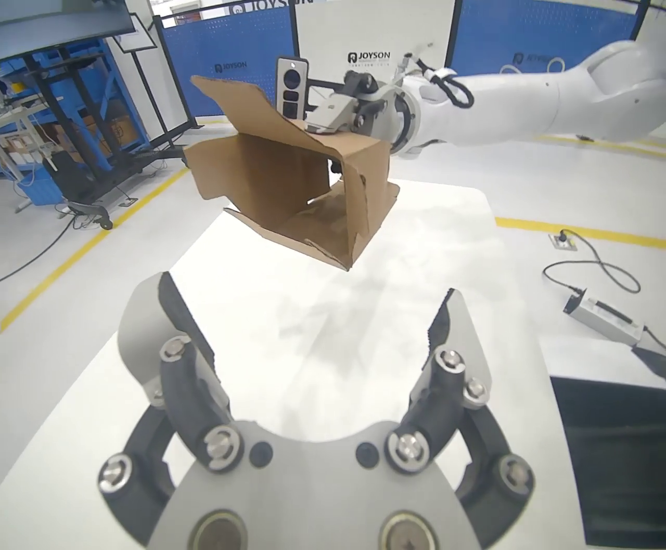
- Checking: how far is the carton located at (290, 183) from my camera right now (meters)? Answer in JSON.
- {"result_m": 0.224}
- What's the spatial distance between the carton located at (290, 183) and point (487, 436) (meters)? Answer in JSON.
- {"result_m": 0.217}
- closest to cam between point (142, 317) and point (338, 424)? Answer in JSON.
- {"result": "point (142, 317)"}
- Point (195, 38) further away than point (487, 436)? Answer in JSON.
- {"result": true}
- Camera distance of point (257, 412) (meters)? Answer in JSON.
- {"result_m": 0.284}
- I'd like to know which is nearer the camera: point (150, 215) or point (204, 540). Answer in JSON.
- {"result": "point (204, 540)"}
